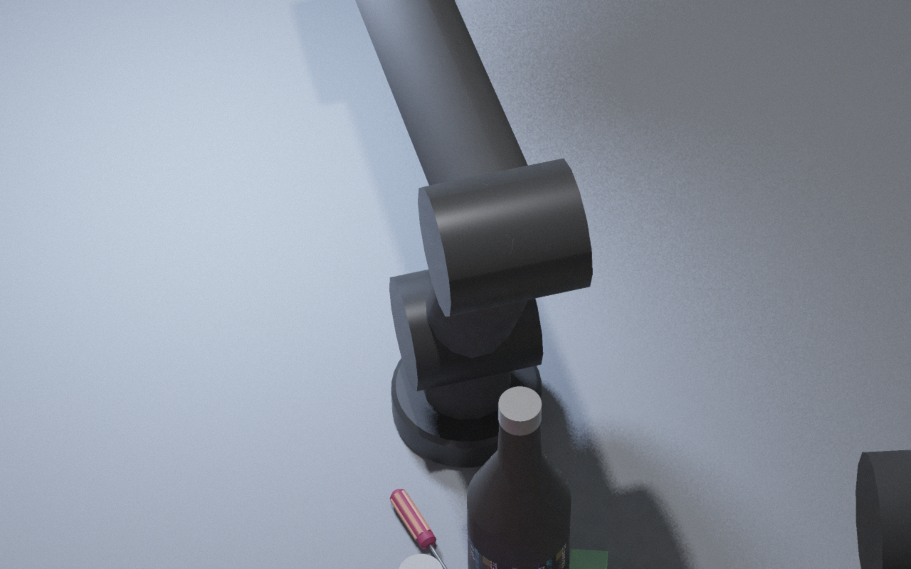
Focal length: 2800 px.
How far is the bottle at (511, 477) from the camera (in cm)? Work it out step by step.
Real size ≈ 6.6 cm
Opposite edges: (472, 477), (564, 477)
Apparent size = 564 - 472 = 92 px
Depth = focal length × real size / apparent size = 2800 × 6.6 / 92 = 200.9 cm
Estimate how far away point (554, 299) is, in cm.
238.9
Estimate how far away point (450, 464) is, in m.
2.275
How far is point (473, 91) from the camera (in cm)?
203.7
